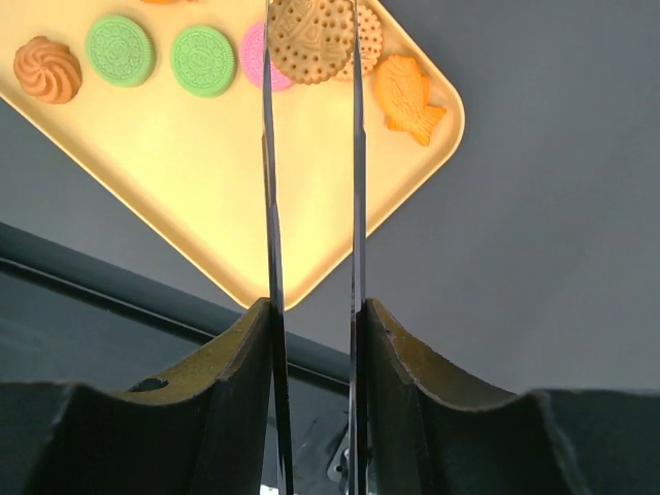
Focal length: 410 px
Operator: In the picture, is the orange swirl cookie at pixel (46, 69) further left or further right than the orange fish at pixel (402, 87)?
Robot: Left.
Operator: Horizontally in the image, which side of the round orange cookie at pixel (369, 23) is the gripper on?
Robot: Left.
Operator: Is it true that advancing the gripper 30 cm would make its fingertips undershoot the orange fish? Yes or no?
Robot: No.
